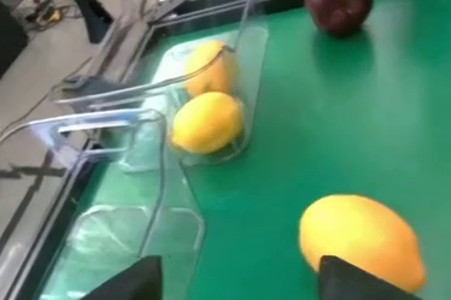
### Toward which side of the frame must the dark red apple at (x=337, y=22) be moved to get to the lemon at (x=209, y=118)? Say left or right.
Left

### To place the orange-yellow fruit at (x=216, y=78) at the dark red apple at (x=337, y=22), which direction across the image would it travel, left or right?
Right

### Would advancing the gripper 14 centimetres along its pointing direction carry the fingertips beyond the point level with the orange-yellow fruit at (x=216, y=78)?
No

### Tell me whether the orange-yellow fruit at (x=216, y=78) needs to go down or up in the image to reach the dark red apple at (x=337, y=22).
Up

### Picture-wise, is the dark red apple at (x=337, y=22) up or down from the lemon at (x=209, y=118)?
Up

